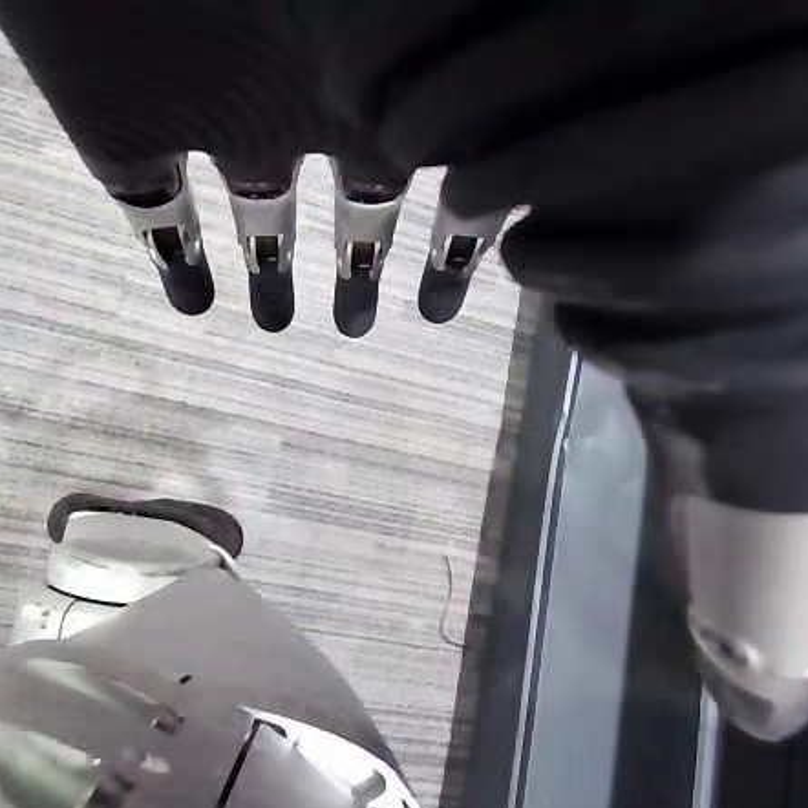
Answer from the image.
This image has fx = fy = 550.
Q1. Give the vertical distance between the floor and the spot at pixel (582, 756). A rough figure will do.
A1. about 0.13 meters

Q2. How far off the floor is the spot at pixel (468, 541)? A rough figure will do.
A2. about 0.00 meters

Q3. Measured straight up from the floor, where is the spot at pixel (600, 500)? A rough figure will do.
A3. about 0.12 meters

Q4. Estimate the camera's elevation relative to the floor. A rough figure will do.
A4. about 0.60 meters

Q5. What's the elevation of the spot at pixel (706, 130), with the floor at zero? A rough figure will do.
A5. about 0.56 meters

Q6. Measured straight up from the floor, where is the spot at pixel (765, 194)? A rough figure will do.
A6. about 0.56 meters

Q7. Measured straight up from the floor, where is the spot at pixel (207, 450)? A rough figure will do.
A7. about 0.00 meters

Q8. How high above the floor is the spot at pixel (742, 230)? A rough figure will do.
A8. about 0.56 meters

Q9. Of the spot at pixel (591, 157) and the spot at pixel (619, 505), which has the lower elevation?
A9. the spot at pixel (619, 505)

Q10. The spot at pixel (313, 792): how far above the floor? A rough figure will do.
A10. about 0.46 meters

